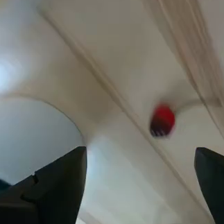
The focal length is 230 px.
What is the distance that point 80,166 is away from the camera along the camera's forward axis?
0.093m

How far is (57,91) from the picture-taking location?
0.671 ft

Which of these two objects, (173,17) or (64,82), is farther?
(64,82)

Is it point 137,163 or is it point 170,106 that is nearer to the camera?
point 170,106

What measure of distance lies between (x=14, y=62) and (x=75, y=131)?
0.081 meters

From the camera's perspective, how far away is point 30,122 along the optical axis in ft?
0.620

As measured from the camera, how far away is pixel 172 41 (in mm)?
156

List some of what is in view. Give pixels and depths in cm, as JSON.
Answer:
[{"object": "stem", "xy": [162, 120], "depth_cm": 18.0}]

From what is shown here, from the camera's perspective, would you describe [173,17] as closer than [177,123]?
Yes

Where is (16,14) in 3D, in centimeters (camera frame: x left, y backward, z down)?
(7.1, -17.2, -7.3)

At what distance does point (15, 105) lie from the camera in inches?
8.17

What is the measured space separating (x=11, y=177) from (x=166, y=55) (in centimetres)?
13.3

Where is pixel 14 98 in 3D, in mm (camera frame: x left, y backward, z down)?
(92, -218, -13)

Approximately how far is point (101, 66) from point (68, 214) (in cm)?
12.4

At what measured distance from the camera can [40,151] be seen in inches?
6.63

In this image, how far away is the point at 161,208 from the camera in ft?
0.855

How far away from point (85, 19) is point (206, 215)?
0.239 metres

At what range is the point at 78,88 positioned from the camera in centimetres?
19.7
